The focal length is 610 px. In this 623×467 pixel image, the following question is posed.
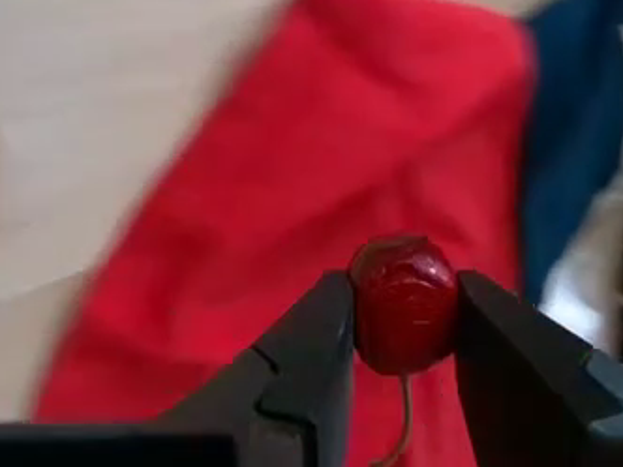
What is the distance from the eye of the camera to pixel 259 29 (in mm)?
190

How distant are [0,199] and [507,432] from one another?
125mm

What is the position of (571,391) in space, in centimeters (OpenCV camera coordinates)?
(2.8, 1.7, 6.4)

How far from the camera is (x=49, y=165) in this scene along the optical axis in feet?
0.507

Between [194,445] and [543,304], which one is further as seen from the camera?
[543,304]

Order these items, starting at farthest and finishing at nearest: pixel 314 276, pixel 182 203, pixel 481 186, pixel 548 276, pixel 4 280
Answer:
pixel 548 276, pixel 481 186, pixel 314 276, pixel 182 203, pixel 4 280

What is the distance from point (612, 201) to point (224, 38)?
17.61 inches

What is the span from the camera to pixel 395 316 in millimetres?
99

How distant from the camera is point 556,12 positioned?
1.065ft

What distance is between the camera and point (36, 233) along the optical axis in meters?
0.156

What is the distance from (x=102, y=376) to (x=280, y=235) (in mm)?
66

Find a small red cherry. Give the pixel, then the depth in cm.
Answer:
(406,306), 9.9 cm

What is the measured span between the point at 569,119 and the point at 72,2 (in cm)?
27.7

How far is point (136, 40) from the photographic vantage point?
0.536 feet

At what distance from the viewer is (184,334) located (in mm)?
186

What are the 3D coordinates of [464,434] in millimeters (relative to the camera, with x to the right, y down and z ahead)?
(93, 122, 370)

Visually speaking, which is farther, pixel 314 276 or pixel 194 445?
pixel 314 276

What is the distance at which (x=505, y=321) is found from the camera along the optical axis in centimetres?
8.3
